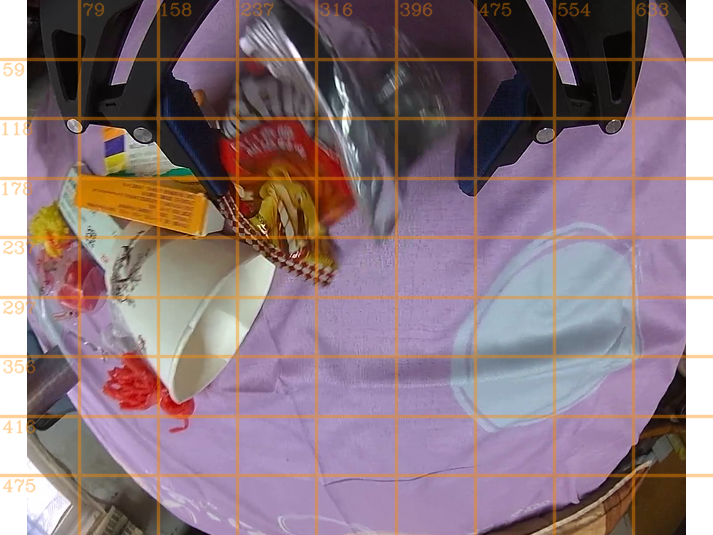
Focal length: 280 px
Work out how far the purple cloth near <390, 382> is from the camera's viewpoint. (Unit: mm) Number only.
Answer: 152
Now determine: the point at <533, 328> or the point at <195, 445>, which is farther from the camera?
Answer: point at <195, 445>
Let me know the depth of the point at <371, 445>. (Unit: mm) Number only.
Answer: 182
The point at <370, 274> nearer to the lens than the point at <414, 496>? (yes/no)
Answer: Yes.
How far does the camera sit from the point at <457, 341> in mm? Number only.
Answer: 145
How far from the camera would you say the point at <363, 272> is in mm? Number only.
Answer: 139
